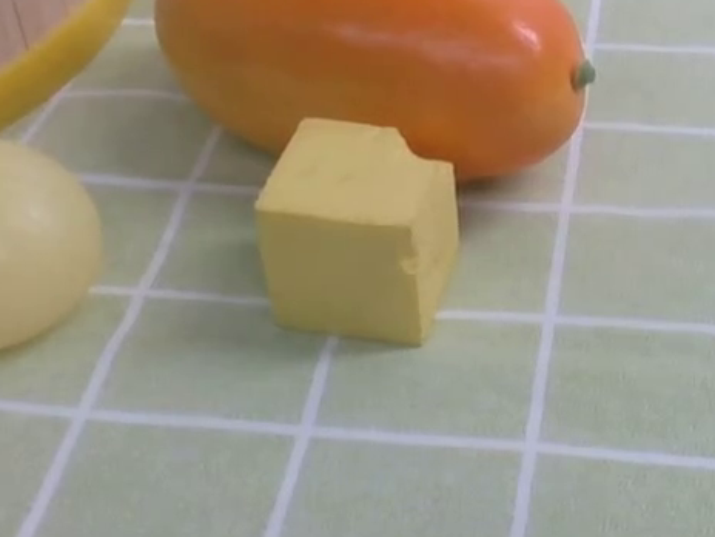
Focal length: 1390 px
point (406, 392) depth (cm)	30.1
range point (157, 505) to point (492, 360) (cm)	7.7
depth reading for point (492, 360) (cm)	30.6
depth to point (634, 323) (cm)	31.0
